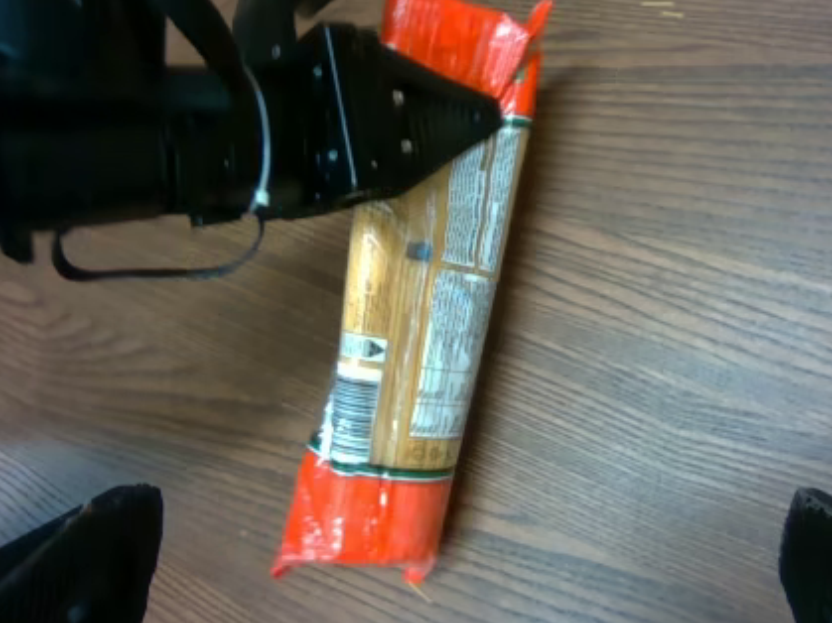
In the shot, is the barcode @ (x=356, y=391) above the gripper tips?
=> Yes.
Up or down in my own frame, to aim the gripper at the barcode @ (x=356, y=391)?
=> In the tool frame, the vertical direction toward the barcode @ (x=356, y=391) is down.
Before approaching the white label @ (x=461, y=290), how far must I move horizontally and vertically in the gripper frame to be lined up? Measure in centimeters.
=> The sideways and vertical offset from the gripper's axis to the white label @ (x=461, y=290) is 0.4 centimeters left and 6.2 centimeters down.
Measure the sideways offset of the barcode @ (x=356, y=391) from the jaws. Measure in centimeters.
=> 5.3 centimeters left to line up with the barcode @ (x=356, y=391).
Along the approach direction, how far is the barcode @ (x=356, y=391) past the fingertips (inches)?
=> 7.3 inches along the approach axis.
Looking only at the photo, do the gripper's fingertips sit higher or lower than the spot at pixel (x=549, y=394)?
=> The gripper's fingertips are lower in the photo.
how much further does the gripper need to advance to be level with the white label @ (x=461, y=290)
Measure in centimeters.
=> Still 21.5 centimeters.
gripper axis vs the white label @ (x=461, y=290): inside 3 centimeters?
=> no
